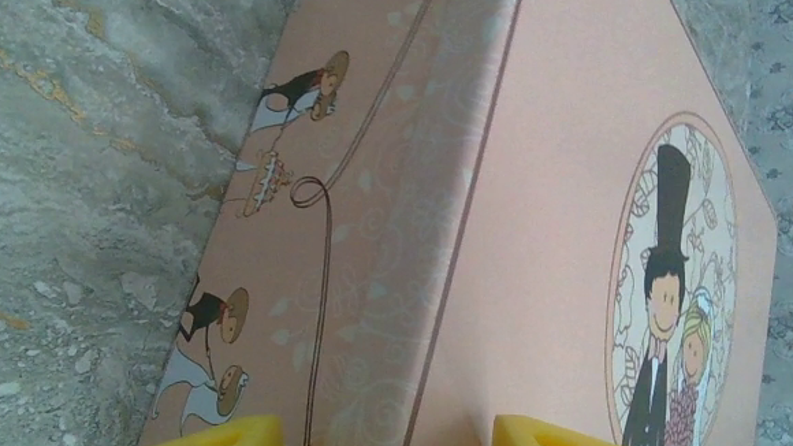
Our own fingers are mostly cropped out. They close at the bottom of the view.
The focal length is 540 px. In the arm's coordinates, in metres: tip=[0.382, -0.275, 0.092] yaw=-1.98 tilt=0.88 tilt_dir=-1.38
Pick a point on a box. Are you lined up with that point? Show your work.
Box: pixel (492, 138)
Going straight down, the gripper lands at: (387, 444)
Offset right in the picture ≈ 0.014 m
Offset up in the picture ≈ 0.054 m
Picture right, in the arm's axes = (cos(yaw), sin(yaw)) = (cos(-1.98), sin(-1.98)) = (-0.398, -0.917)
Picture up, in the arm's axes = (-sin(yaw), cos(yaw)) = (0.917, -0.398)
Move = offset right · picture right + offset up · picture up = 0.014 · (-0.398, -0.917) + 0.054 · (0.917, -0.398) = (0.044, -0.034) m
Goal = tip + move = (0.382, -0.275) + (0.044, -0.034) = (0.426, -0.309) m
Length of the move = √(0.044² + (-0.034)²) = 0.056 m
Lined up (within 0.02 m)? 0.056 ≥ 0.02, so no
